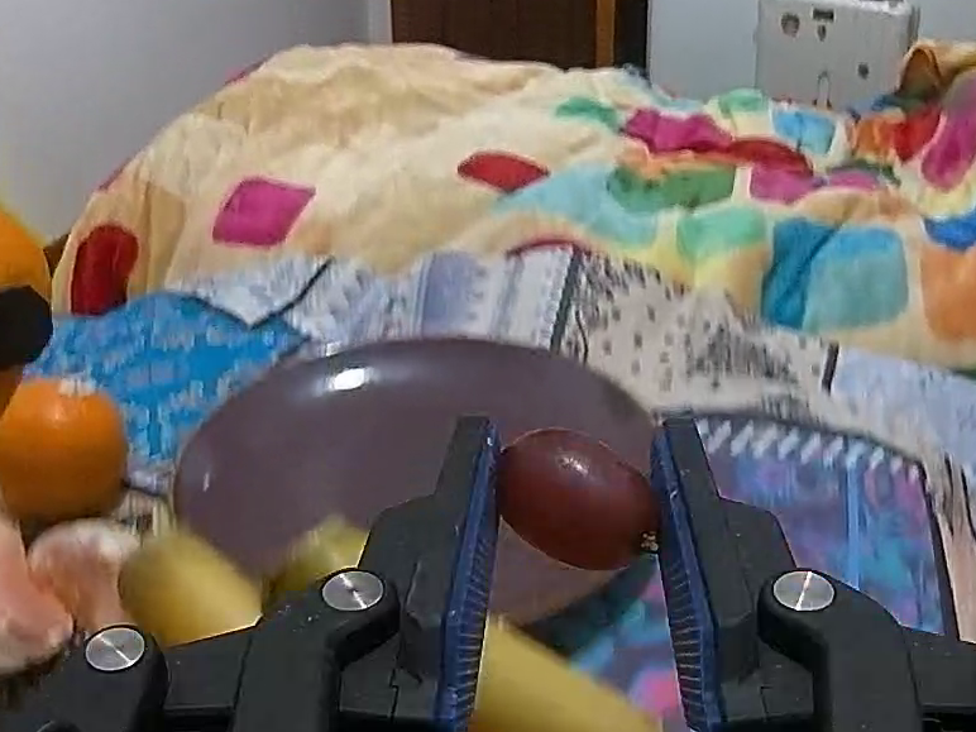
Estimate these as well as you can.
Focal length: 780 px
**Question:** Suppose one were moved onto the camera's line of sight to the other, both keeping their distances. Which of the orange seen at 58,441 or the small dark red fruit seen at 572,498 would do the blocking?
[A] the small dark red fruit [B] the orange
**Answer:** A

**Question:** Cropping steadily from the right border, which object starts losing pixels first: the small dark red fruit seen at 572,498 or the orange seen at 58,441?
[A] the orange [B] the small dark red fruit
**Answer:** B

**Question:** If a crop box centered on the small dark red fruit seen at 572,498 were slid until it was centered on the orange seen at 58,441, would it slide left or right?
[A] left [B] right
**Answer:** A

